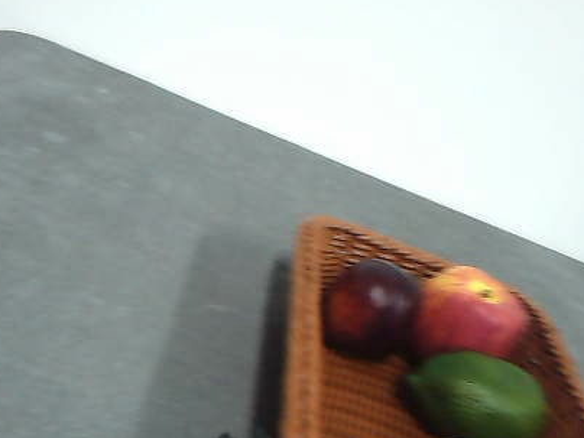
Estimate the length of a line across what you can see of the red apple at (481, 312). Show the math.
True span ≈ 7.1 cm
Edge pixels: (417, 311), (528, 313)
Apparent span = sqrt((528 - 417)^2 + (313 - 311)^2) = 111 px
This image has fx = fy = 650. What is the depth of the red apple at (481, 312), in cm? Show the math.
Distance from the camera = focal length * true span / apparent span = 650 * 7.1 / 111 = 41.6 cm
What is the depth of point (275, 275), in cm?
49.7
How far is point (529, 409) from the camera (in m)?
0.38
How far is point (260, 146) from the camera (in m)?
0.70
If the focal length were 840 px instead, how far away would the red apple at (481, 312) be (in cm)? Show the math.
Distance from the camera = focal length * true span / apparent span = 840 * 7.1 / 111 = 53.7 cm
